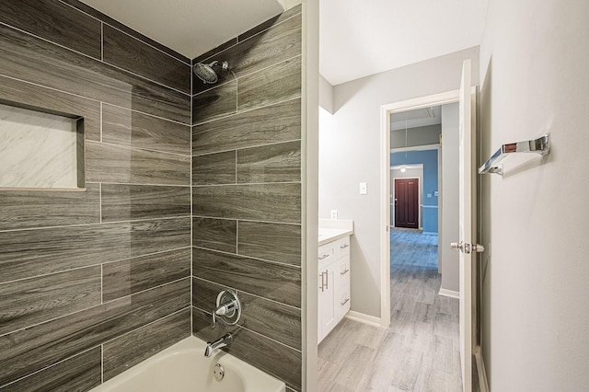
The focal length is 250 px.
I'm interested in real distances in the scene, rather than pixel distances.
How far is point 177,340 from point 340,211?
1.90 m

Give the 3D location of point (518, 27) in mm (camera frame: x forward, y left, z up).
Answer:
(927, -830, 625)

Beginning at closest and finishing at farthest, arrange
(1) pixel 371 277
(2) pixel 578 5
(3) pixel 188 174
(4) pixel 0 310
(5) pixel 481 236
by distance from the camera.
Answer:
(2) pixel 578 5, (4) pixel 0 310, (3) pixel 188 174, (5) pixel 481 236, (1) pixel 371 277

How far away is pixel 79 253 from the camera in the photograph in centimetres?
109

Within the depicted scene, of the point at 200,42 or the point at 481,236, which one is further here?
the point at 481,236

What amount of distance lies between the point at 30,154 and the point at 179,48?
0.91 m

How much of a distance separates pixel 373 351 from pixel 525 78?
211cm

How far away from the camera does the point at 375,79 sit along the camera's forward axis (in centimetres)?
256

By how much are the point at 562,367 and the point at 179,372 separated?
5.15ft

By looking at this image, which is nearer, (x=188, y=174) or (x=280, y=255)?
(x=280, y=255)

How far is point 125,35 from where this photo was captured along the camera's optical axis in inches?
49.2

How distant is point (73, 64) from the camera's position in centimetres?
107

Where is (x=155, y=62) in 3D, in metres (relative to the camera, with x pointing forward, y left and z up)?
(1.38, 0.76, 0.74)

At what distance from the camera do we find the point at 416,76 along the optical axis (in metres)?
2.38

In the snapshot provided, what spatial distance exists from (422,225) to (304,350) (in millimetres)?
8426

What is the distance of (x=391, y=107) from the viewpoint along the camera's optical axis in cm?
248

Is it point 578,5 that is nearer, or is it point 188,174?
point 578,5

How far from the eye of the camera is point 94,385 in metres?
1.12

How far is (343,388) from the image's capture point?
170 centimetres

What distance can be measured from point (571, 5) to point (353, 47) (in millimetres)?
1850

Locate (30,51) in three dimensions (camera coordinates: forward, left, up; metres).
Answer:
(0.97, 1.02, 0.56)

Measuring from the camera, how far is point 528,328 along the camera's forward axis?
0.75m

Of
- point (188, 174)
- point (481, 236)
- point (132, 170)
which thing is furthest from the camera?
point (481, 236)
